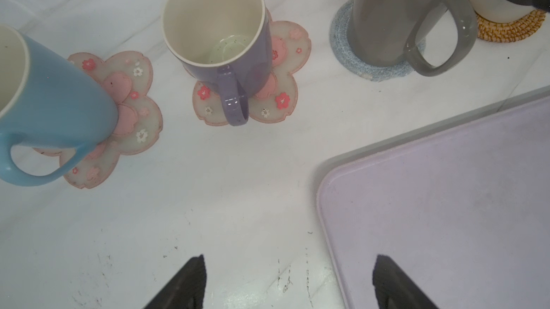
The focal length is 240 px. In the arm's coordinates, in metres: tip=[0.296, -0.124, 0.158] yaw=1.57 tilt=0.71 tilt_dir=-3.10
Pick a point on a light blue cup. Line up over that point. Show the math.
Light blue cup: at (28, 99)
Spot straight below the gripper: (296, 227)
Error right in the image ≈ -0.191 m
Error up in the image ≈ 0.092 m
Image right, in the arm's axes = (cos(yaw), sin(yaw)) = (cos(1.57), sin(1.57)) = (0.001, 1.000)
Image up, in the arm's axes = (-sin(yaw), cos(yaw)) = (-1.000, 0.001)
Move = error right × image right + error up × image up = -0.191 × (0.001, 1.000) + 0.092 × (-1.000, 0.001) = (-0.092, -0.191) m
Goal = tip + move = (0.296, -0.124) + (-0.092, -0.191) = (0.204, -0.315) m
Distance to move = √((-0.092)² + (-0.191)²) = 0.212 m
Lined up before the move (within 0.02 m)? 0.212 ≥ 0.02, so no
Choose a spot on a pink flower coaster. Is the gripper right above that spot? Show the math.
Pink flower coaster: at (122, 74)
Spot straight below the gripper: (296, 227)
Error right in the image ≈ -0.204 m
Error up in the image ≈ 0.161 m
Image right, in the arm's axes = (cos(yaw), sin(yaw)) = (cos(1.57), sin(1.57)) = (0.001, 1.000)
Image up, in the arm's axes = (-sin(yaw), cos(yaw)) = (-1.000, 0.001)
Move = error right × image right + error up × image up = -0.204 × (0.001, 1.000) + 0.161 × (-1.000, 0.001) = (-0.161, -0.204) m
Goal = tip + move = (0.296, -0.124) + (-0.161, -0.204) = (0.135, -0.328) m
Distance to move = √((-0.161)² + (-0.204)²) = 0.260 m
Lined up (within 0.02 m)? 0.260 ≥ 0.02, so no
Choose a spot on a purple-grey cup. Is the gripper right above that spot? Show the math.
Purple-grey cup: at (214, 15)
Spot straight below the gripper: (296, 227)
Error right in the image ≈ -0.080 m
Error up in the image ≈ 0.196 m
Image right, in the arm's axes = (cos(yaw), sin(yaw)) = (cos(1.57), sin(1.57)) = (0.001, 1.000)
Image up, in the arm's axes = (-sin(yaw), cos(yaw)) = (-1.000, 0.001)
Move = error right × image right + error up × image up = -0.080 × (0.001, 1.000) + 0.196 × (-1.000, 0.001) = (-0.196, -0.080) m
Goal = tip + move = (0.296, -0.124) + (-0.196, -0.080) = (0.100, -0.204) m
Distance to move = √((-0.196)² + (-0.080)²) = 0.212 m
Lined up (within 0.02 m)? 0.212 ≥ 0.02, so no
